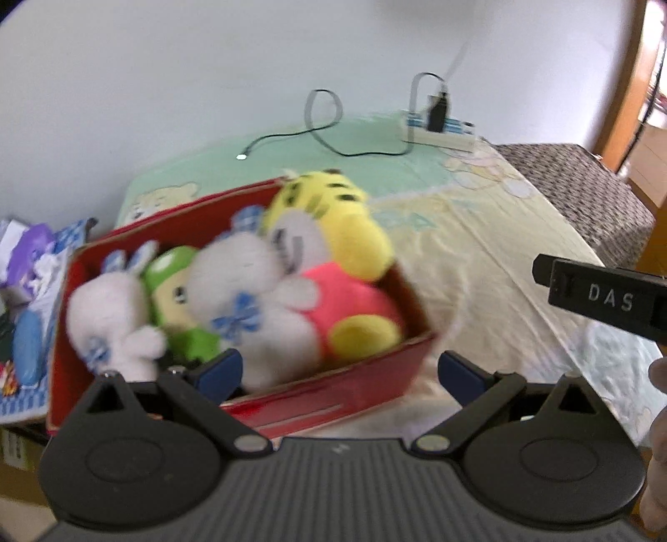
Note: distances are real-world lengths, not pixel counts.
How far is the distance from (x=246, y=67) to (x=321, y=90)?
163 mm

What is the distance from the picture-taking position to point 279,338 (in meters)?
0.181

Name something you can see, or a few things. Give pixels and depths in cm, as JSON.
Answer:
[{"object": "soft plush toys", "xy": [250, 292], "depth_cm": 19.2}, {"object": "red cardboard box", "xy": [334, 384], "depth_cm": 17.5}]

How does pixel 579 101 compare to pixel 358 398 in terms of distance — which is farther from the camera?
pixel 579 101

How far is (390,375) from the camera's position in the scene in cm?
20.3

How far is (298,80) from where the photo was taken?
522 millimetres

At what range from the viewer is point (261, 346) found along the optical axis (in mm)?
183

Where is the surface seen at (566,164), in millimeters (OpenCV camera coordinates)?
(756, -386, 801)

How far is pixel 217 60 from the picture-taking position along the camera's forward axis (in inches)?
16.93

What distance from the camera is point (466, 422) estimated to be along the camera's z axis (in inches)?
2.56

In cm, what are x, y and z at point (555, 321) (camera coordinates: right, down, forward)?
(26.6, 5.5, 32.2)

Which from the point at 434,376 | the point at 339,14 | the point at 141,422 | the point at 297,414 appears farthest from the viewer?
the point at 339,14

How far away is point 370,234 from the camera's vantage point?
199mm

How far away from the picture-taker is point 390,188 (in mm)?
472

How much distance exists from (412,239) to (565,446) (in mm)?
367

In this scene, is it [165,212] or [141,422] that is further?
[165,212]

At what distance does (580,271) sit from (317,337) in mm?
147

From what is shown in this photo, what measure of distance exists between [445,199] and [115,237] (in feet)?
1.458
